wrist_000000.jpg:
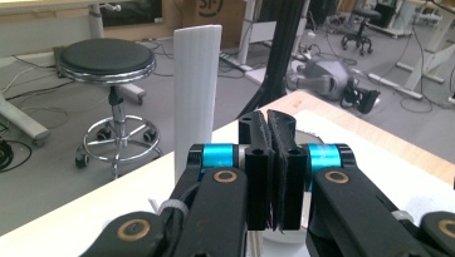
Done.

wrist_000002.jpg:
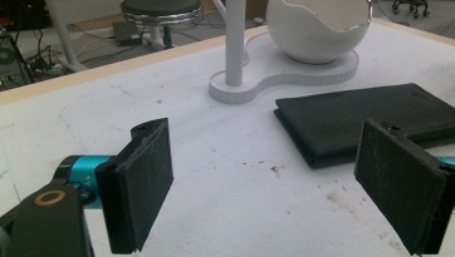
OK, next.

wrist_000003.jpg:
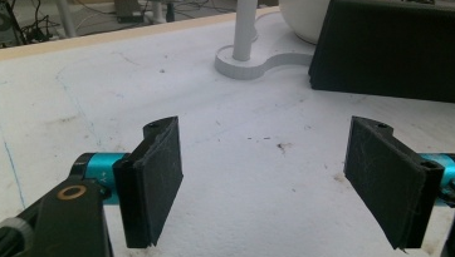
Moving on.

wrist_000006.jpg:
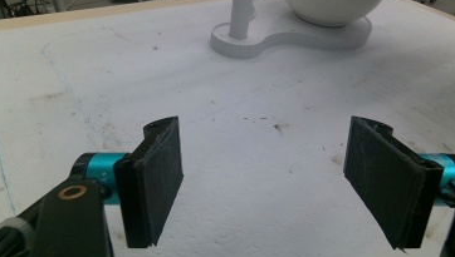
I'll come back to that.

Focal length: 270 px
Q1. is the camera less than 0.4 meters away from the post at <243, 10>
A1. Yes.

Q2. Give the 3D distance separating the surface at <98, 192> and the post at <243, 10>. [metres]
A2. 0.25

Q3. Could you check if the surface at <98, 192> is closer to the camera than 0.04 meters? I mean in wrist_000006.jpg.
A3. No.

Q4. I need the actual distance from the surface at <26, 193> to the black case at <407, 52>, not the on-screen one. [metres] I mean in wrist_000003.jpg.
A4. 0.34

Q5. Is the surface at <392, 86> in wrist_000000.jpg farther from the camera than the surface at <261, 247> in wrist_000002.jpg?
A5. Yes.

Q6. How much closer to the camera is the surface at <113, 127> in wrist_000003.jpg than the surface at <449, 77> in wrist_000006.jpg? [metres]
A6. 0.10

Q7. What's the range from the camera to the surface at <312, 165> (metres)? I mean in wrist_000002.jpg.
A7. 0.23

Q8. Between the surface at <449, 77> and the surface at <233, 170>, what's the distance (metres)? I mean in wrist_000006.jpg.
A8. 0.32

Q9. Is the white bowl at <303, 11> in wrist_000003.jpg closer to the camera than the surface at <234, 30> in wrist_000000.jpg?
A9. Yes.

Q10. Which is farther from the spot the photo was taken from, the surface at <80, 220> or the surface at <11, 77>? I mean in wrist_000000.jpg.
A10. surface at <11, 77>

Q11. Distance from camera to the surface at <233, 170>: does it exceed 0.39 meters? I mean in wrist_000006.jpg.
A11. No.

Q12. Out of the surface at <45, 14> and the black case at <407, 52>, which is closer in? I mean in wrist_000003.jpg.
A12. black case at <407, 52>

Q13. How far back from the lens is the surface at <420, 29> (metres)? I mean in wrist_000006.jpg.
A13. 0.43

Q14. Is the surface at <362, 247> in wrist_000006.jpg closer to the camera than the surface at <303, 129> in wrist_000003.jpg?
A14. Yes.

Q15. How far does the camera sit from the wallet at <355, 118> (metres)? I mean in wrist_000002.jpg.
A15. 0.27

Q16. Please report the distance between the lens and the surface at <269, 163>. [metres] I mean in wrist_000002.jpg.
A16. 0.24

